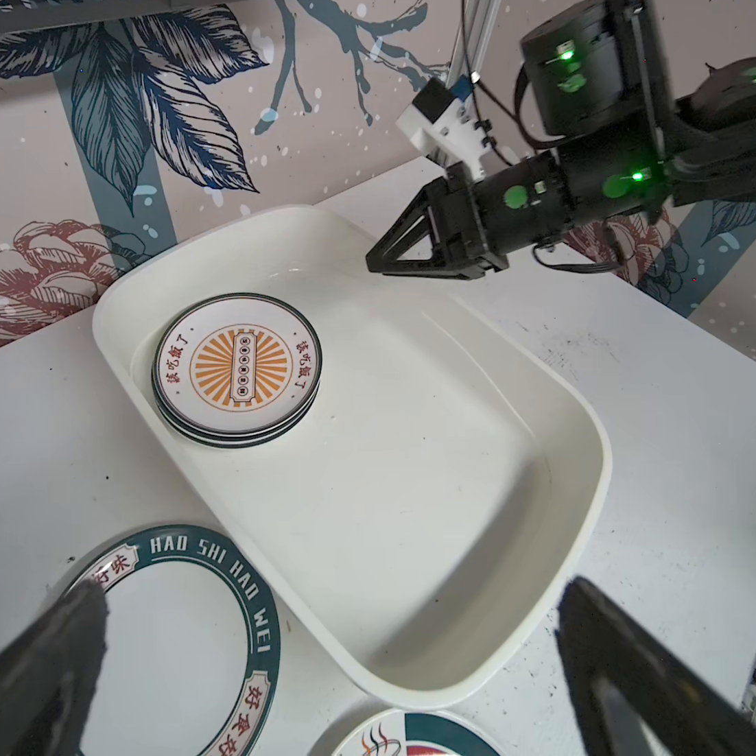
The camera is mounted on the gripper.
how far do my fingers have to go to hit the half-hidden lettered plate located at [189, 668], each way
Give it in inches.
left by 4.1, down by 11.2, forward by 5.9
